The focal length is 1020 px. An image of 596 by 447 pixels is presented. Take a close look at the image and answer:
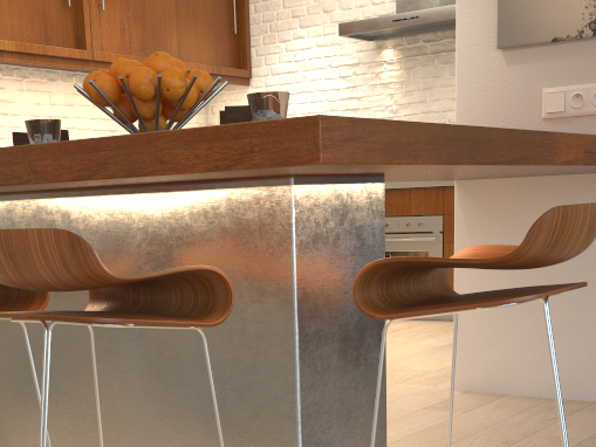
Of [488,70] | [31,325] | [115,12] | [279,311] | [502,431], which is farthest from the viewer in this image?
[115,12]

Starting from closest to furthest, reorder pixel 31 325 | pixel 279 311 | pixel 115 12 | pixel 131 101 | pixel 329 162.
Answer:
pixel 329 162 → pixel 279 311 → pixel 131 101 → pixel 31 325 → pixel 115 12

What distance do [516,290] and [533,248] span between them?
0.15 meters

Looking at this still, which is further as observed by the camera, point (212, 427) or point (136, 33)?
point (136, 33)

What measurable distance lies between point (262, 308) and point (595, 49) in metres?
2.21

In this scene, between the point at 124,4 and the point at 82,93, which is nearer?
the point at 82,93

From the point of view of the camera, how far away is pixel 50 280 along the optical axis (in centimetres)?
182

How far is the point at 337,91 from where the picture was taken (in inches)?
305

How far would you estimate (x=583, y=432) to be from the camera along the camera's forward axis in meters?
3.41

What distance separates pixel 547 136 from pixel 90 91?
1032 millimetres

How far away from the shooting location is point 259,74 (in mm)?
8141

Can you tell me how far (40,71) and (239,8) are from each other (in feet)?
5.86

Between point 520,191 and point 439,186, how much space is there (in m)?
2.56

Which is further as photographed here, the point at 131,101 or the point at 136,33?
the point at 136,33

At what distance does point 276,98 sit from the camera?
7.29 ft

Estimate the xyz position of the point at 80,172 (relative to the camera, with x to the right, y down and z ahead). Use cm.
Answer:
(-40, -9, 191)

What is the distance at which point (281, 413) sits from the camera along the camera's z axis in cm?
217

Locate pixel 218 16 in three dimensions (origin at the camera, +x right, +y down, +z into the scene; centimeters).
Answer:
(-59, -146, 798)

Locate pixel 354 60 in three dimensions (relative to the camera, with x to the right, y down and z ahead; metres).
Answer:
(0.39, -1.11, 7.67)

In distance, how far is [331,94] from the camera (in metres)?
7.78

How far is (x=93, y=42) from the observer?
22.3 ft

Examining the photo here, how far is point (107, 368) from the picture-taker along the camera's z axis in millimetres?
2460
